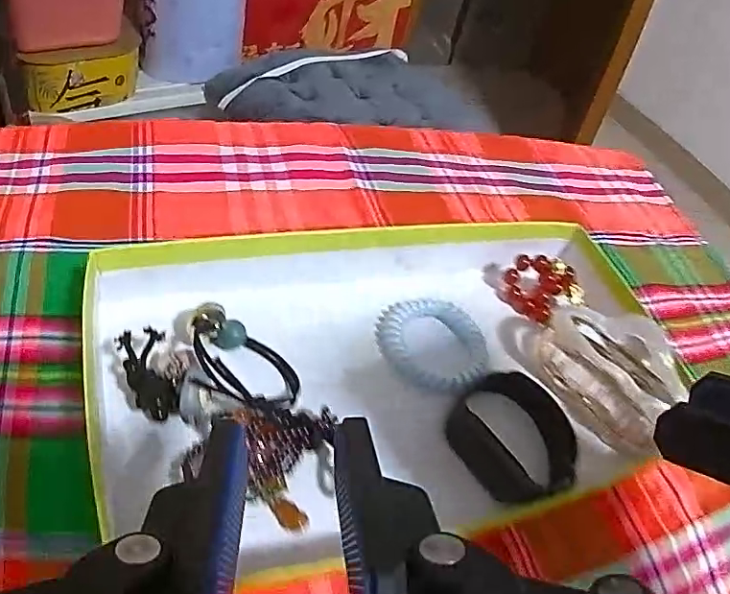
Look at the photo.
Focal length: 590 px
<question>Please determine whether the spot at pixel [674, 50] is closer to the camera than the spot at pixel [121, 436]. (Y/N)</question>
<answer>N</answer>
<question>how far between the spot at pixel [370, 259] and the spot at pixel [278, 92]
(in centimetres)</question>
<answer>65.0 centimetres</answer>
<question>Estimate how far from the lens the spot at pixel [305, 400] is. (in centimetres)</question>
<answer>24.8 centimetres</answer>
<question>What's the camera depth reading for the spot at pixel [606, 173]? (in centimetres)</question>
<answer>47.3 centimetres</answer>
<question>checking depth order, the spot at pixel [370, 259] or the spot at pixel [278, 92] nearer the camera?</question>
<answer>the spot at pixel [370, 259]</answer>
